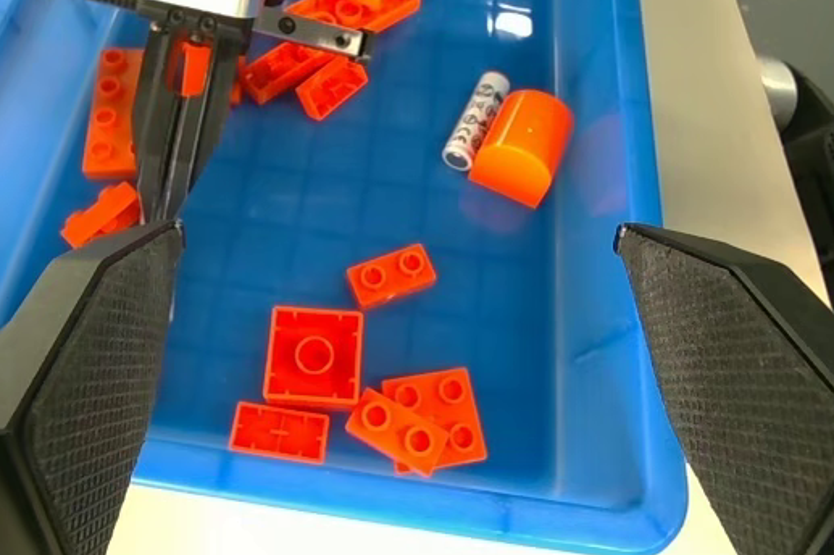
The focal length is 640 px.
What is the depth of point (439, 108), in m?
0.27
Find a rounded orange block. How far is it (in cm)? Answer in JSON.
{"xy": [526, 139], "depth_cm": 23.2}
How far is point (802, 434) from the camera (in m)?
0.06
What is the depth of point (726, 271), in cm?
7.6
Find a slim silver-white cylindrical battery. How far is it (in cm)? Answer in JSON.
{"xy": [494, 86], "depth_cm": 26.6}
